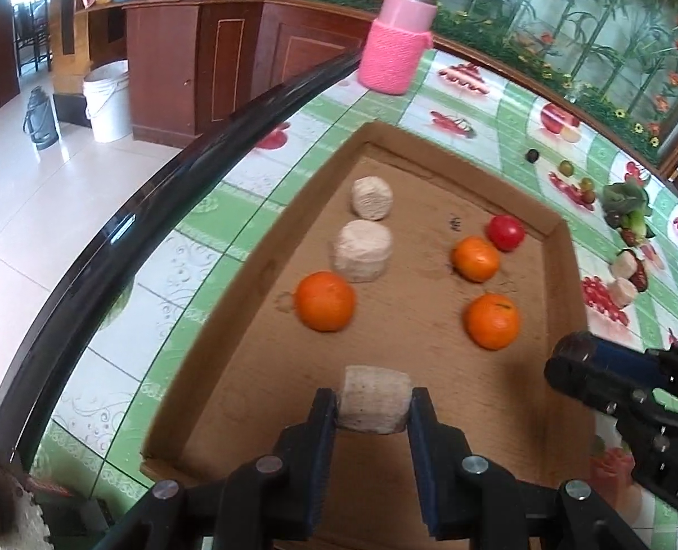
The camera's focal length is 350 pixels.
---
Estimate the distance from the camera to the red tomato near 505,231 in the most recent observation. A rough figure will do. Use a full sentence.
The depth of the red tomato near 505,231 in the most recent observation is 25 centimeters.
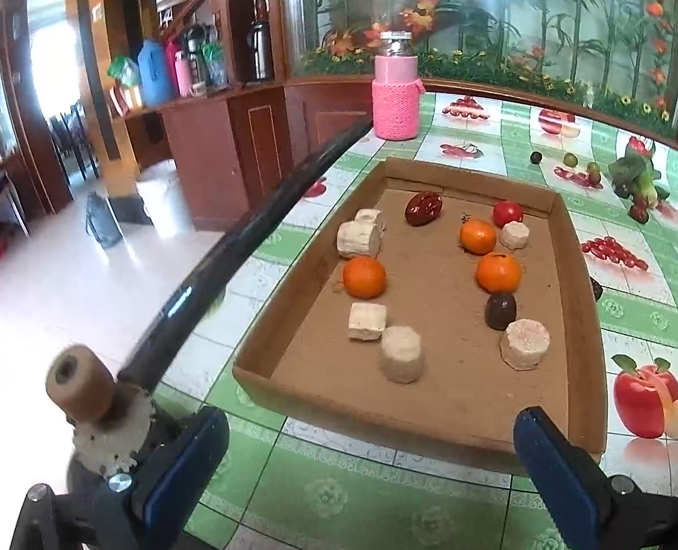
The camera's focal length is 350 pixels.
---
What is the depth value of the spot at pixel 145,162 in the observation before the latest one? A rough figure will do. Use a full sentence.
The spot at pixel 145,162 in the observation before the latest one lies at roughly 133 centimeters from the camera.
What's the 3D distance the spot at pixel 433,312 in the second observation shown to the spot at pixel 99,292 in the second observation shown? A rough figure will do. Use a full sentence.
The segment joining the spot at pixel 433,312 in the second observation shown and the spot at pixel 99,292 in the second observation shown has a length of 183 centimeters.
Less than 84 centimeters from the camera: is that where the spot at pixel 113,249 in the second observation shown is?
Nope
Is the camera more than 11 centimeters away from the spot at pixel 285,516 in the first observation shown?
Nope
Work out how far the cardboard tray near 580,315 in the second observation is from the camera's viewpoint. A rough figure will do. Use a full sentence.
The camera sees the cardboard tray near 580,315 in the second observation at a depth of 20 centimeters.
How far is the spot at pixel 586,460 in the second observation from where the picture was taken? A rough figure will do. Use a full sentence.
The depth at the spot at pixel 586,460 in the second observation is 6 centimeters.
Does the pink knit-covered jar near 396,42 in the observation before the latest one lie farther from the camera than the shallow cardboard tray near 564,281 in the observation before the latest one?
Yep
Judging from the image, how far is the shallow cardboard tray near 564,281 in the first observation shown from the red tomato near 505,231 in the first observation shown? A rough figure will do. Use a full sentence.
The actual distance between the shallow cardboard tray near 564,281 in the first observation shown and the red tomato near 505,231 in the first observation shown is close to 6 centimeters.
